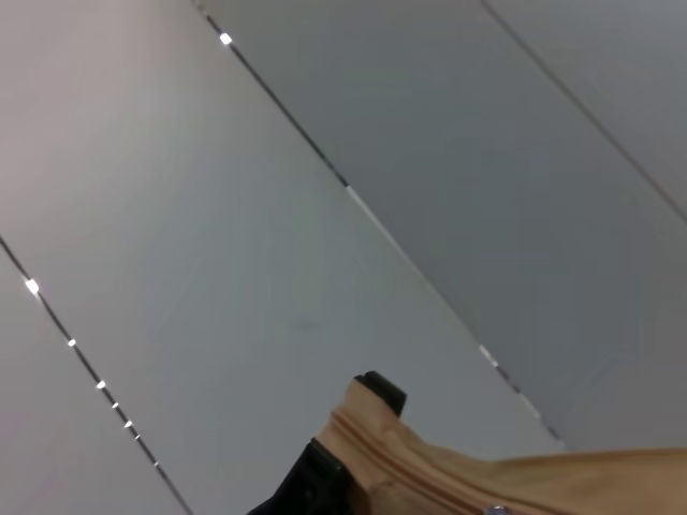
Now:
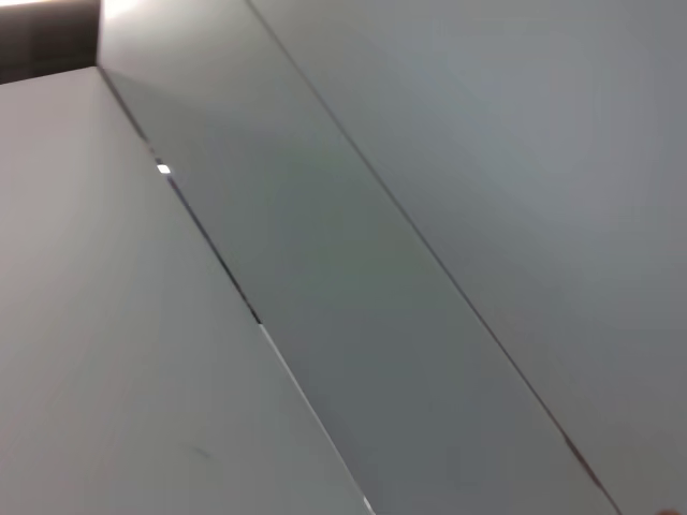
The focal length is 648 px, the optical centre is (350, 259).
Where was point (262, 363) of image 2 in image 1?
[354, 225]
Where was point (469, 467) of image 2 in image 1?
[600, 307]
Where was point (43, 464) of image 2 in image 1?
[155, 353]
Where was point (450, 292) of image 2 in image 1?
[561, 111]
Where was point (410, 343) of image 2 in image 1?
[516, 180]
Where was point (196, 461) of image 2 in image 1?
[304, 332]
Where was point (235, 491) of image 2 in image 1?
[348, 357]
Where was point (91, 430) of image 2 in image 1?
[195, 315]
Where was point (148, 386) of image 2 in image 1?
[242, 265]
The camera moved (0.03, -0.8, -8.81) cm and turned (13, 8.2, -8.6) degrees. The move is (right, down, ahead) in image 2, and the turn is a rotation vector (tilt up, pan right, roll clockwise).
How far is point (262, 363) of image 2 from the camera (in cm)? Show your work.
Same point in image 1: (354, 225)
Lens distortion: small
With the camera's turn undone = (354, 225) rotated by (-13, -8.2, 8.6) degrees = (254, 367)
Shift in x = 254 − 262 = -8 px, too small to triangulate
Depth ≈ 94.6 cm
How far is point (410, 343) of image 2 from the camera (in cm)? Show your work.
Same point in image 1: (516, 180)
Lens distortion: small
With the camera's turn undone = (516, 180) rotated by (-13, -8.2, 8.6) degrees = (419, 346)
Shift in x = 419 − 410 = 9 px, too small to triangulate
Depth ≈ 75.2 cm
